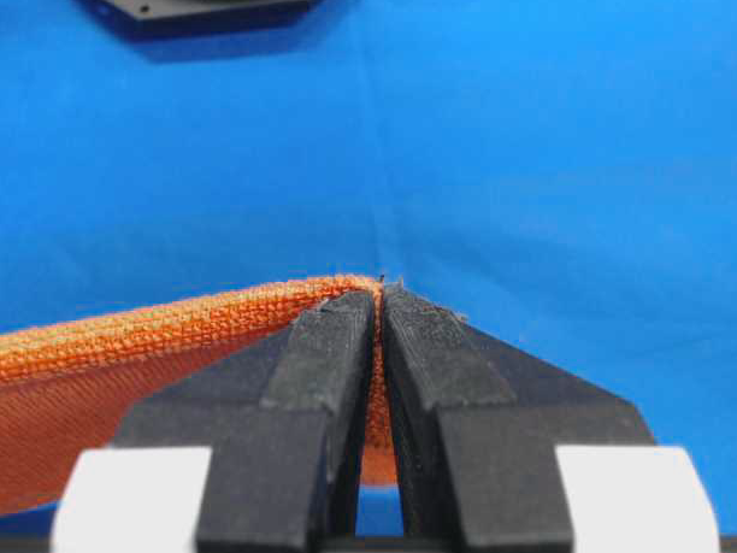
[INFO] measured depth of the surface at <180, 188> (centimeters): 34.1
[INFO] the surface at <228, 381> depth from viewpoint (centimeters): 9.0
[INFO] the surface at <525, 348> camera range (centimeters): 30.0
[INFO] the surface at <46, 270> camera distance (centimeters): 32.4
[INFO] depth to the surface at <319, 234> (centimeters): 32.7
